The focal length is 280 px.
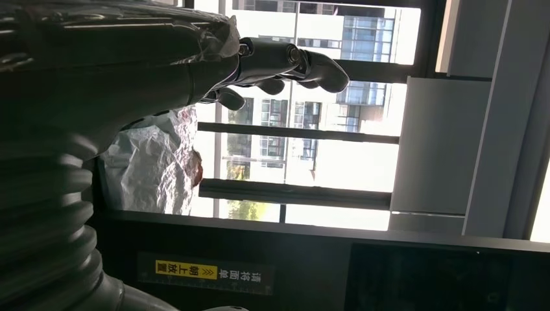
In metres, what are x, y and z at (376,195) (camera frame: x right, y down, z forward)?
(0.584, 0.222, 1.638)

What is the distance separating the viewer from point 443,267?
334mm

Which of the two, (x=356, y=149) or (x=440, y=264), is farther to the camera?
(x=356, y=149)

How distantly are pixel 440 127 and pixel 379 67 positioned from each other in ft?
1.48

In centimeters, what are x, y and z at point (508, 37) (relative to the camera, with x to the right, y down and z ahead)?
(104.4, -54.7, 124.7)

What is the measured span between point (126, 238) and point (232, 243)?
0.14 m

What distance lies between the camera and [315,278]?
13.96 inches

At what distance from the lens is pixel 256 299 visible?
14.41 inches

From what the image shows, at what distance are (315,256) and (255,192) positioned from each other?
140.6 centimetres

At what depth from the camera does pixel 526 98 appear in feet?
4.09

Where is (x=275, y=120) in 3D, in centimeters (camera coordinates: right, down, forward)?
(-1.1, -22.7, 169.3)

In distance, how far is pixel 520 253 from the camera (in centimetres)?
32.5

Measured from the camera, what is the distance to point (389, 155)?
5.308ft

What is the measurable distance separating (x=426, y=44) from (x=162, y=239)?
5.243 feet

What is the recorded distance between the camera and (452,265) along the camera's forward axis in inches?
13.08

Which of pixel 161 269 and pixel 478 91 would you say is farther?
pixel 478 91

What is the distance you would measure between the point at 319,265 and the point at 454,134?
1.41 meters

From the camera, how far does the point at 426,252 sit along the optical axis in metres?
0.33

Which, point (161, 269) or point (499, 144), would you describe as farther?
point (499, 144)

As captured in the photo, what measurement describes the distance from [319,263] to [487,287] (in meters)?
0.20

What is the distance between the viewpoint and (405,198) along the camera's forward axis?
1.51 meters
